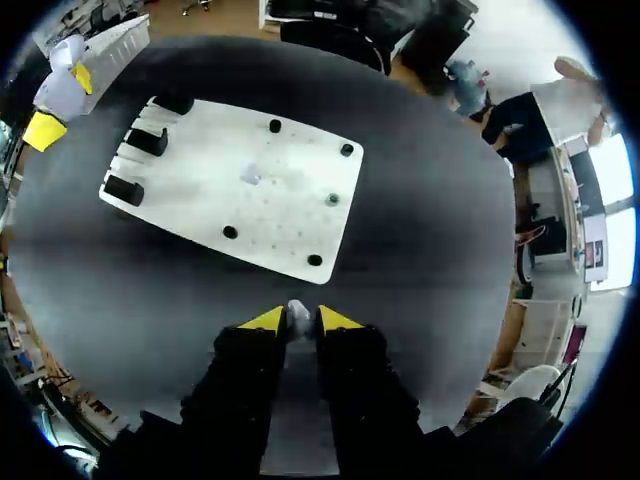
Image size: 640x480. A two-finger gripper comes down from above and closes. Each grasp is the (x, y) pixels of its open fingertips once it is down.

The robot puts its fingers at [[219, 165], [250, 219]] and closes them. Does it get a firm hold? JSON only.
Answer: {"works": false, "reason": "slips"}

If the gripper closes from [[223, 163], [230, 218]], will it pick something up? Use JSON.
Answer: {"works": false, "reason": "misses"}

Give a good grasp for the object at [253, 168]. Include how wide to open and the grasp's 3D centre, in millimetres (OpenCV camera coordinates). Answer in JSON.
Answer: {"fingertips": [[234, 188], [269, 176]], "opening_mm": 35, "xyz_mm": [-53, -48, 191]}

